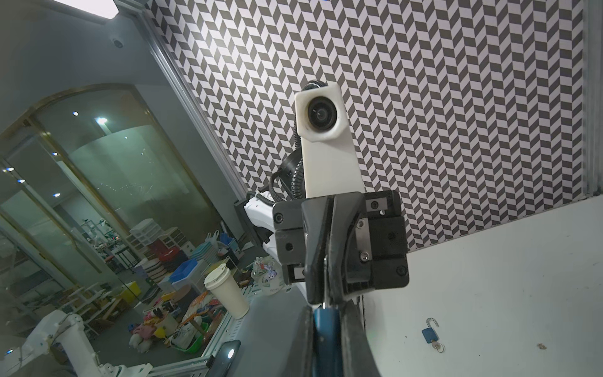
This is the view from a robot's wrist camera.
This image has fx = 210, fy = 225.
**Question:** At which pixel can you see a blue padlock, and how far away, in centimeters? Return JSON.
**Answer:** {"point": [326, 330], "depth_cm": 7.5}

